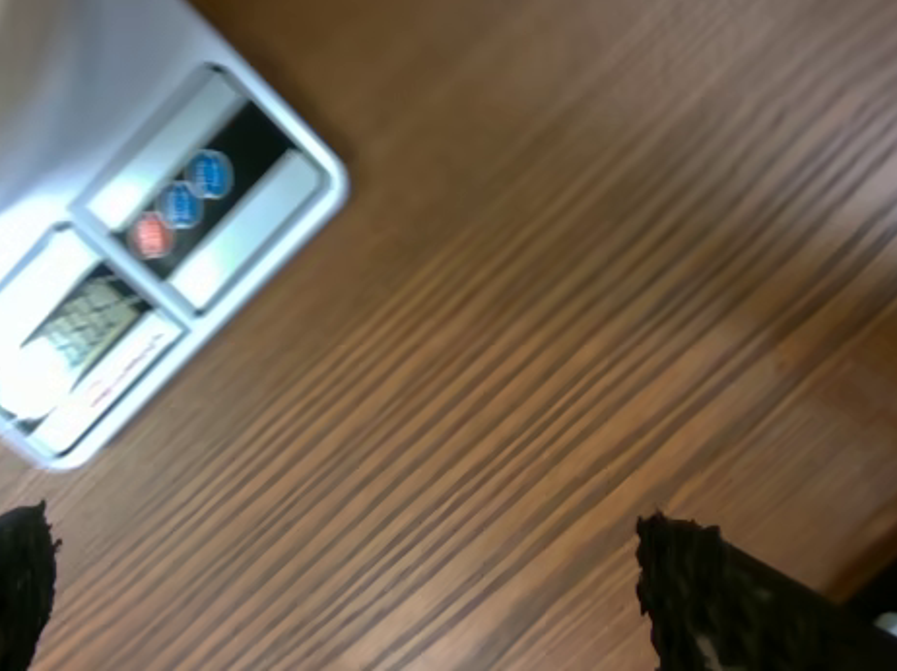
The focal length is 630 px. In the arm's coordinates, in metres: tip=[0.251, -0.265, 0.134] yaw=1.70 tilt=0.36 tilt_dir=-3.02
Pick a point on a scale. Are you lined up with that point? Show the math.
Scale: pixel (55, 303)
Going straight down, the gripper lands at: (356, 372)
Error right in the image ~ -0.104 m
Error up in the image ~ 0.027 m
Image right, in the arm's axes = (cos(yaw), sin(yaw)) = (cos(1.70), sin(1.70)) = (-0.129, 0.992)
Image up, in the arm's axes = (-sin(yaw), cos(yaw)) = (-0.992, -0.129)
Move = error right * image right + error up * image up = -0.104 * (-0.129, 0.992) + 0.027 * (-0.992, -0.129) = (-0.013, -0.107) m
New position = tip + move = (0.251, -0.265) + (-0.013, -0.107) = (0.238, -0.372) m
Length of the move = sqrt((-0.013)**2 + (-0.107)**2) = 0.108 m
Lined up (within 0.02 m)? 0.108 >= 0.02, so no
